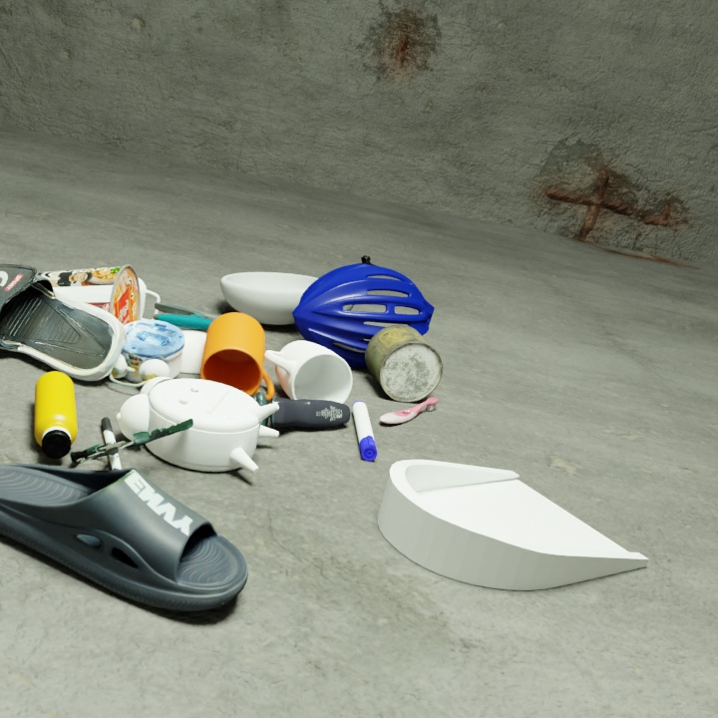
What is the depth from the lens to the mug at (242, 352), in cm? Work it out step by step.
Edges: (241, 312), (242, 391)
Physical size across the view ≈ 10.1 cm
Size in pixels = √((242 - 241)² + (391 - 312)²) = 79 px
Focal length ≈ 920 px
Distance = focal length · physical size / size in pixels = 920 · 10.1 / 79 = 117.6 cm
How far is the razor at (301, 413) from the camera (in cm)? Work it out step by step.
Edges: (264, 419), (349, 419)
Physical size across the view ≈ 10.2 cm
Size in pixels = 349 - 264 = 85 px
Distance = focal length · physical size / size in pixels = 920 · 10.2 / 85 = 110.4 cm
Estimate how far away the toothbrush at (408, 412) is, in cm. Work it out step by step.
Edges: (379, 423), (437, 402)
Physical size across the view ≈ 8.1 cm
Size in pixels = √((437 - 379)² + (423 - 402)²) = 62 px
Distance = focal length · physical size / size in pixels = 920 · 8.1 / 62 = 120.2 cm
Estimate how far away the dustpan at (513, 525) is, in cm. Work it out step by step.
Edges: (378, 513), (647, 559)
Physical size across the view ≈ 27.8 cm
Size in pixels = √((647 - 378)² + (559 - 513)²) = 273 px
Distance = focal length · physical size / size in pixels = 920 · 27.8 / 273 = 93.7 cm
